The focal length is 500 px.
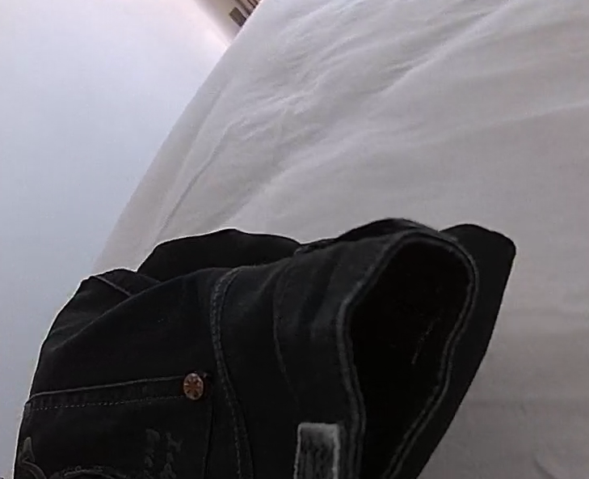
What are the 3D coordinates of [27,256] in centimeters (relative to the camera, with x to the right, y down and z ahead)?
(-75.7, 0.9, 127.4)

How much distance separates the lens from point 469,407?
8.10 inches

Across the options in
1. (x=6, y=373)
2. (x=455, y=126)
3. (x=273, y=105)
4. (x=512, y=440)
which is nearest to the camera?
(x=512, y=440)

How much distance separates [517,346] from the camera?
0.696 feet

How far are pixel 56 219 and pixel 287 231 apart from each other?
4.013 feet

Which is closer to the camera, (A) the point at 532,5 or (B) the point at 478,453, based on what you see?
(B) the point at 478,453

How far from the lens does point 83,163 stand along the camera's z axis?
1.500 m

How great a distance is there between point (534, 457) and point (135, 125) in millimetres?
1749

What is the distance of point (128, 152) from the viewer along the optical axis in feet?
5.415

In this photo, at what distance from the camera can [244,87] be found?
650 millimetres

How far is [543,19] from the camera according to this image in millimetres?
376

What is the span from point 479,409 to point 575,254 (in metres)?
0.095

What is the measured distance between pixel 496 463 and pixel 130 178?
1.623m

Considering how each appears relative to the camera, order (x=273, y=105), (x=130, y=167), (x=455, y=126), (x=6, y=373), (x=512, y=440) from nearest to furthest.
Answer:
(x=512, y=440), (x=455, y=126), (x=273, y=105), (x=6, y=373), (x=130, y=167)

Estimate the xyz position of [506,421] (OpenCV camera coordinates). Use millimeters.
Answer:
(93, 76, 191)

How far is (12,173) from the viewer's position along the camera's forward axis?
1.294m

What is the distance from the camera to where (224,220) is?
446 millimetres

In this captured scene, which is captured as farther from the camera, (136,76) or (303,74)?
(136,76)

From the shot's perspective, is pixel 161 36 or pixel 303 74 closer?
pixel 303 74

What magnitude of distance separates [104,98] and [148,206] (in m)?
1.244

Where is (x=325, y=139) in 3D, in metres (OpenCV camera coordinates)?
(0.026, -0.089, 0.435)

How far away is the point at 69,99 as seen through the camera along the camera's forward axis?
59.16 inches

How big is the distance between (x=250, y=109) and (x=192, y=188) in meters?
0.124
